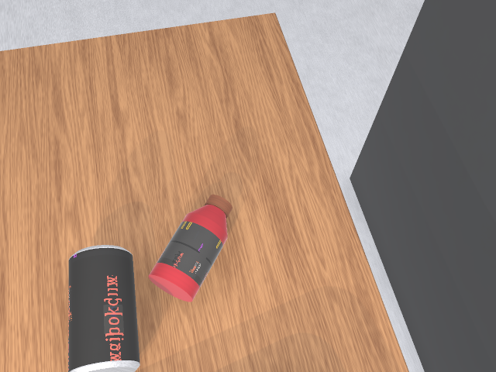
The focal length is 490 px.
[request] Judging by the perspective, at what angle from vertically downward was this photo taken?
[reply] 29°
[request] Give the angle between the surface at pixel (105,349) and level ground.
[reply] 13°
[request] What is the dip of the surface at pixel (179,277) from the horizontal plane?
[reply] 19°
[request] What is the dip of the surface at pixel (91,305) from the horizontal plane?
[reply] 7°
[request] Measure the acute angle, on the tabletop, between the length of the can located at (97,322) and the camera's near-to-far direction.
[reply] 13°
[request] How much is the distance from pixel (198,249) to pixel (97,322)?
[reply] 12.2 cm
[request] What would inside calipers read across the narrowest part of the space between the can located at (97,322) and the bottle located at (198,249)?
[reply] 1.5 cm
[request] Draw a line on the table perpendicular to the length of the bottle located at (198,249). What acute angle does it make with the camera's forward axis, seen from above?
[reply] 64°
